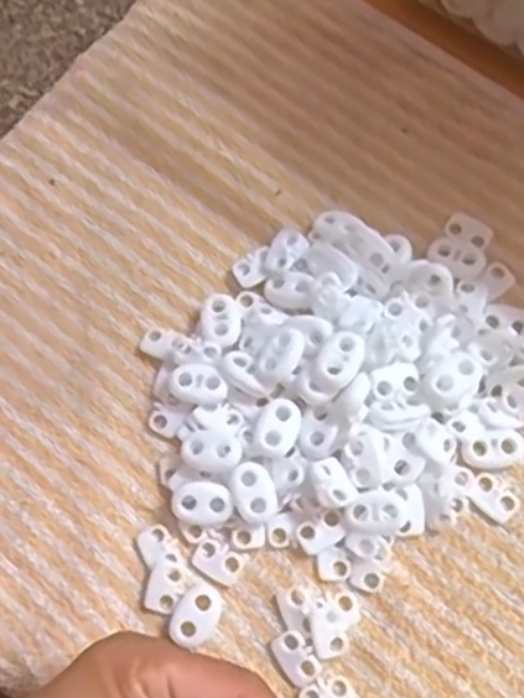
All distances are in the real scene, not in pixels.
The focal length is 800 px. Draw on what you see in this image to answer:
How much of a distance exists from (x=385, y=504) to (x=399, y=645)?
49 mm

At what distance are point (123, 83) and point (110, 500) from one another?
184 mm

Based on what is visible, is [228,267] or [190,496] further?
[228,267]

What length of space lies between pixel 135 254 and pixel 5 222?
0.058 m

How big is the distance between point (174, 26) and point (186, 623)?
25.8cm

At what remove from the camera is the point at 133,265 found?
329mm

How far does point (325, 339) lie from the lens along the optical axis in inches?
11.58

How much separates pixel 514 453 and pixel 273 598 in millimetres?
103

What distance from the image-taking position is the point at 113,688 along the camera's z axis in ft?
0.760

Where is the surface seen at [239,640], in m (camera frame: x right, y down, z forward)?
(-0.008, 0.104, 0.284)

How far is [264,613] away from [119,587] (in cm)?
5.4

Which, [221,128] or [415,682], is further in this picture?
[221,128]

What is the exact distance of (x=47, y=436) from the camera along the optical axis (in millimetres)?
309

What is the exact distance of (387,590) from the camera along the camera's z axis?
284 millimetres

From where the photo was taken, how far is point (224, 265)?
328mm

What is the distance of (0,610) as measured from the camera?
29.0 centimetres

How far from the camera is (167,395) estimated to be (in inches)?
11.98

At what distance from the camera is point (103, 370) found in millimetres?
316

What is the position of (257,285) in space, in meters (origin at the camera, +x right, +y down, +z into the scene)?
(-0.002, -0.025, 0.319)

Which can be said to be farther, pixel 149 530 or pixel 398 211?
pixel 398 211

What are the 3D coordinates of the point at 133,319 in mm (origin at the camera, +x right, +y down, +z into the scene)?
(-52, -12, 321)
